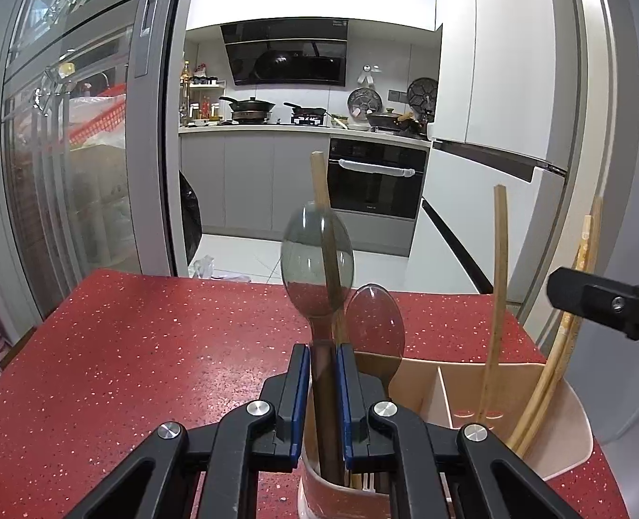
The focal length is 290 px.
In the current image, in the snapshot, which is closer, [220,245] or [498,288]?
[498,288]

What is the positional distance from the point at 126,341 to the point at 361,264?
158.2cm

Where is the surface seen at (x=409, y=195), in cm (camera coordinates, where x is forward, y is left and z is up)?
(176.3, -56.9, 41.0)

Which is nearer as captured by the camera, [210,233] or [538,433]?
[538,433]

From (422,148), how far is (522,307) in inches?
54.74

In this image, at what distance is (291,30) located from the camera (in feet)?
5.074

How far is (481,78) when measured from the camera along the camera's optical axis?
2.013 feet

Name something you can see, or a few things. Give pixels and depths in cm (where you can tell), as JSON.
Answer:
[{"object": "spoon", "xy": [318, 256], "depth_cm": 12.1}, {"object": "caddy", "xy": [570, 421]}]

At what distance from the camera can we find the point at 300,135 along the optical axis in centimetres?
168.3

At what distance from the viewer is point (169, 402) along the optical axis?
23.6cm

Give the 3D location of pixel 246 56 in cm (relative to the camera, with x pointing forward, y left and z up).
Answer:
(181.6, 56.7, 159.1)

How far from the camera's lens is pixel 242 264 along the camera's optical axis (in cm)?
168.8

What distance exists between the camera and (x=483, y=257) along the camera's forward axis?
0.613 m

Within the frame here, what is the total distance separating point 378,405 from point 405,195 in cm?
182.5

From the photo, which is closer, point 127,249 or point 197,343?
point 197,343

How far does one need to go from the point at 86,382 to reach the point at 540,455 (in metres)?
0.426

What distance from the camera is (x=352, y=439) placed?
67 millimetres

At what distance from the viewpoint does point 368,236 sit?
191.1cm
